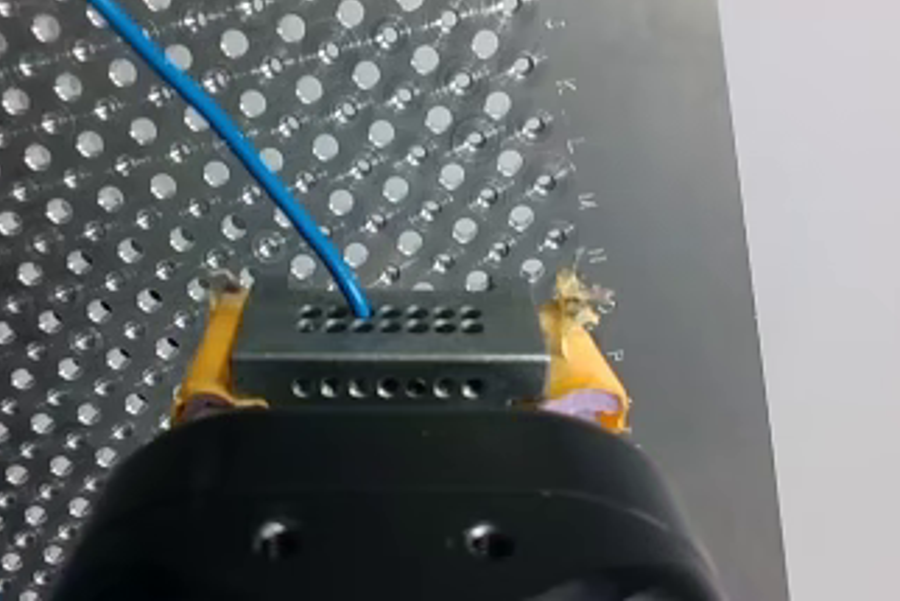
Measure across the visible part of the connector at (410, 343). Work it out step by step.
Real span ≈ 4.2 cm
Edge pixels: (236, 343), (543, 343)
Span in pixels = 543 − 236 = 307 px
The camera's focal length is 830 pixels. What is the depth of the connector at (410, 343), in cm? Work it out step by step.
Depth = focal length × real span ÷ span in pixels = 830 × 4.2 ÷ 307 = 11.4 cm
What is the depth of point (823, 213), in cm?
29.2
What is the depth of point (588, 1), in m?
0.267
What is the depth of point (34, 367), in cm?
32.7
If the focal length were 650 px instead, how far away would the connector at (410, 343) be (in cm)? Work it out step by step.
Depth = focal length × real span ÷ span in pixels = 650 × 4.2 ÷ 307 = 8.9 cm
